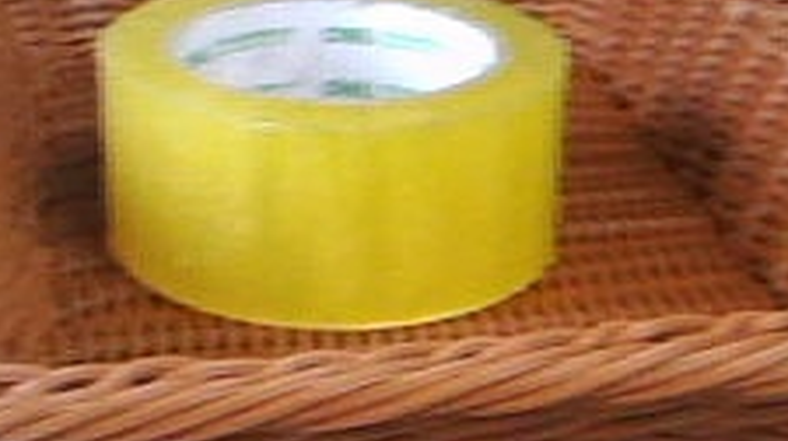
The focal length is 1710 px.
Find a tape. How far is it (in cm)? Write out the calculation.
Pixel: (334, 152)
Opposite edges: (106, 154), (558, 154)
Size in the image = 558 - 106 = 452 px
Actual size: about 10.3 cm
Distance = focal length * actual size / size in the image = 1710 * 10.3 / 452 = 39.0 cm
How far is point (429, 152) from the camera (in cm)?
36.3
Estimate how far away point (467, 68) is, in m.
0.420
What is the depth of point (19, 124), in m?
0.466
